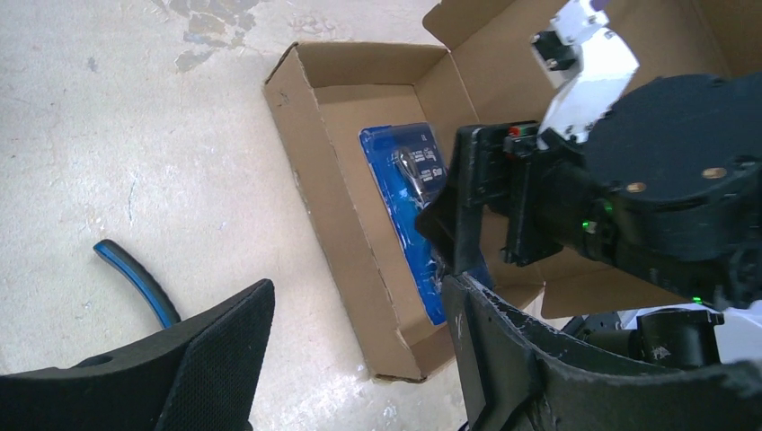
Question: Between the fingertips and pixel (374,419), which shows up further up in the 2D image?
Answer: the fingertips

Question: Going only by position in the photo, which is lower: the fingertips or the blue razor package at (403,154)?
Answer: the fingertips

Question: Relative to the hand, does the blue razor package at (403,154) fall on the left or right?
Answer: right

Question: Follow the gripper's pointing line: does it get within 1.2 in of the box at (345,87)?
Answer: no

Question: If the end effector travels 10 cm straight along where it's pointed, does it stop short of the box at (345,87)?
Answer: yes

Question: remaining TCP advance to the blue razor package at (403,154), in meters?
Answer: around 0.223 m

